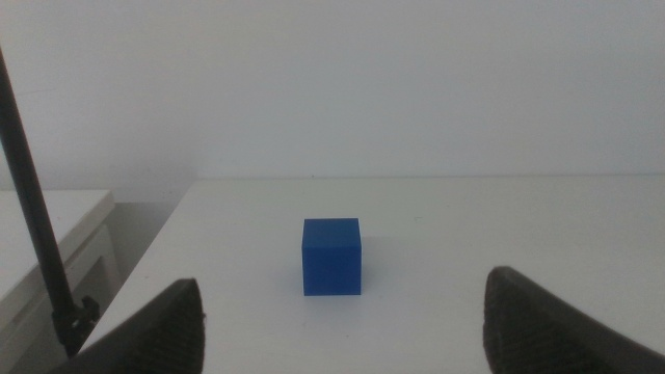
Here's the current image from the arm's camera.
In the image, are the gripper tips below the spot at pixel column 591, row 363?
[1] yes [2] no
2
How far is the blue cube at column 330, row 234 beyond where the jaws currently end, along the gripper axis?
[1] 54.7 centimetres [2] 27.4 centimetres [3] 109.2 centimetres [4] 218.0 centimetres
2
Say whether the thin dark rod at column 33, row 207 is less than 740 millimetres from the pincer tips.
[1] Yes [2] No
1
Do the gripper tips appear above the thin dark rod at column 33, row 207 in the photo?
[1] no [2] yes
1
